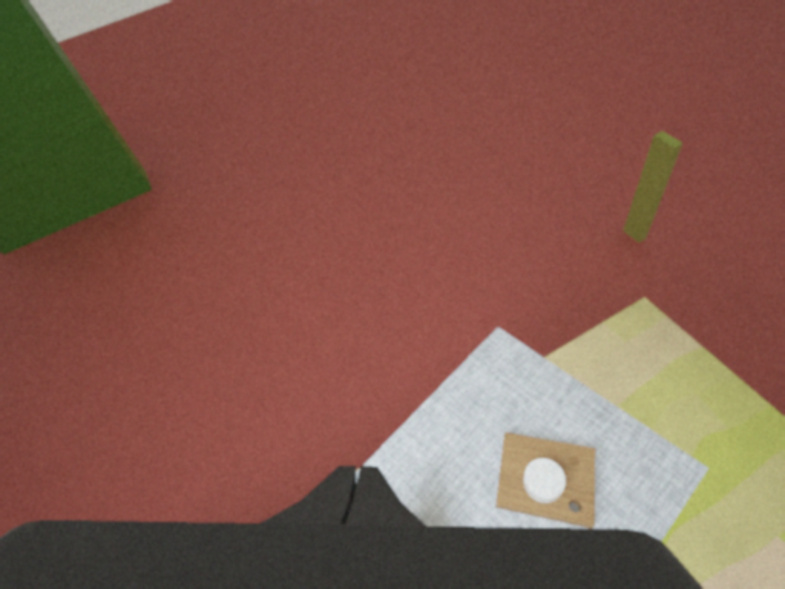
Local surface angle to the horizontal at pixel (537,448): 0°
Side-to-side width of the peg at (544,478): 0.041 m
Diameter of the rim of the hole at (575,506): 0.013 m
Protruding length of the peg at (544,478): 0.018 m
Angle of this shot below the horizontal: 52°
